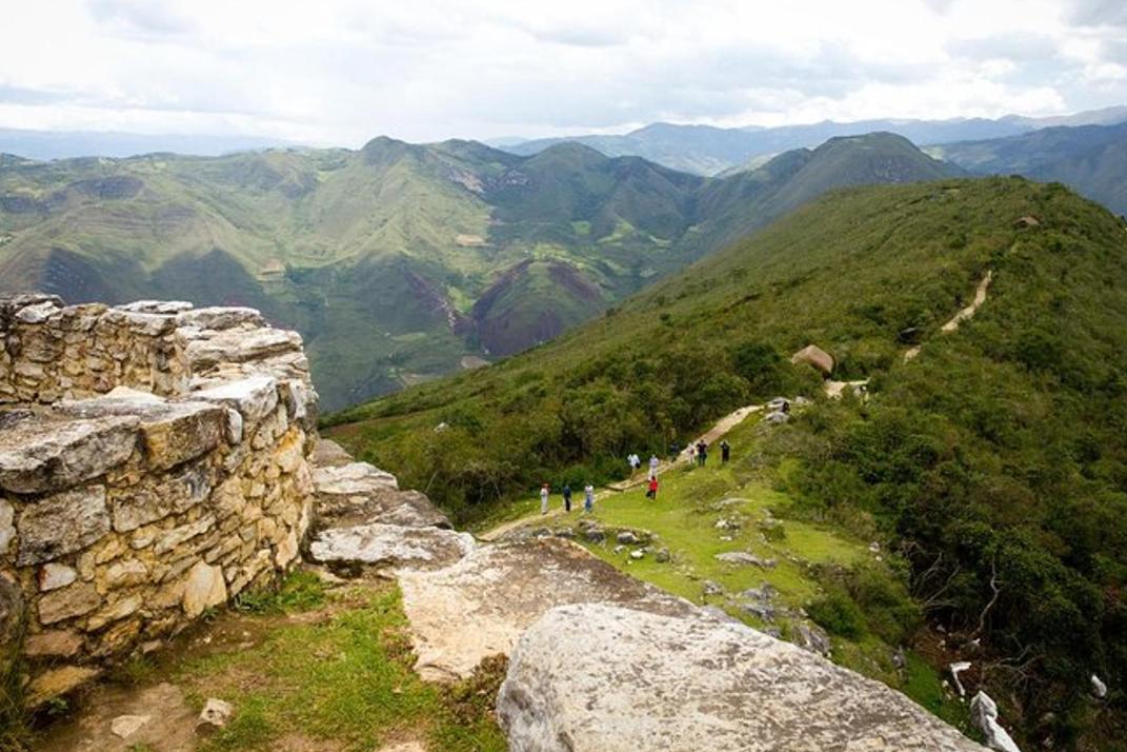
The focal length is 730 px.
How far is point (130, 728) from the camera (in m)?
6.89
